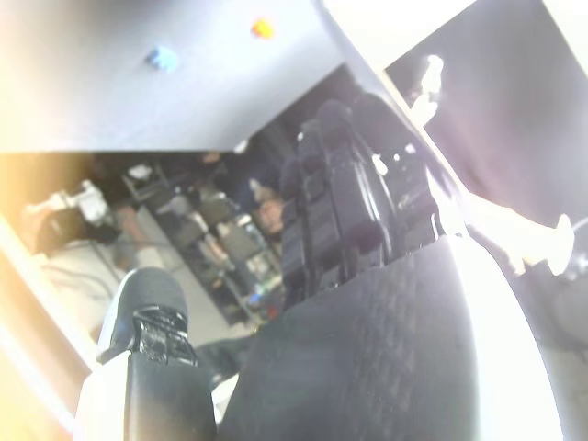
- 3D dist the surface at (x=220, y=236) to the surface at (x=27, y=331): 193 centimeters.
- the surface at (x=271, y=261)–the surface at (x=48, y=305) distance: 186 centimeters.
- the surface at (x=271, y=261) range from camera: 233 centimeters.
